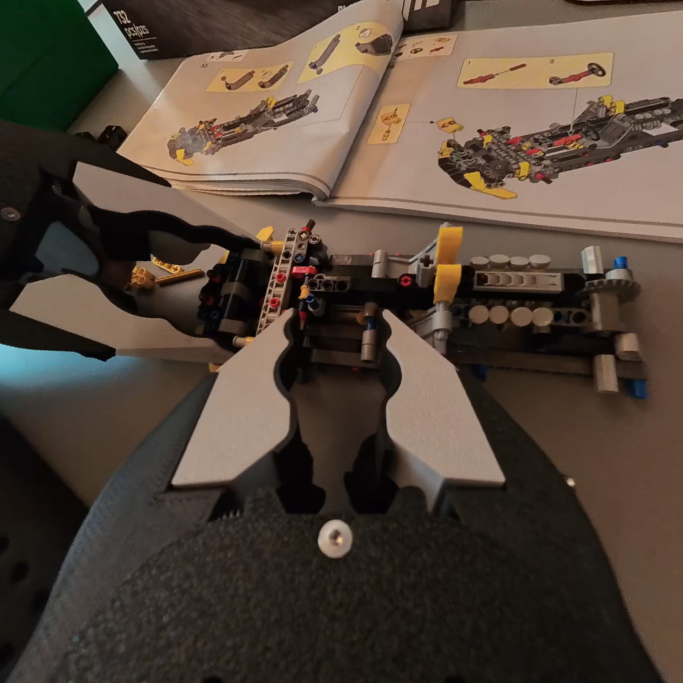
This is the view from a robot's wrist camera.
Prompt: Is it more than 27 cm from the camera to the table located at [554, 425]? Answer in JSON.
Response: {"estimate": false}

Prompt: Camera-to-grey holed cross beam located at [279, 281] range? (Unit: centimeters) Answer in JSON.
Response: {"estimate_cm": 16.6}

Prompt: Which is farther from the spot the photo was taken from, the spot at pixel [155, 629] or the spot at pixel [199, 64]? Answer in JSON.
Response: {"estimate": "spot at pixel [199, 64]"}

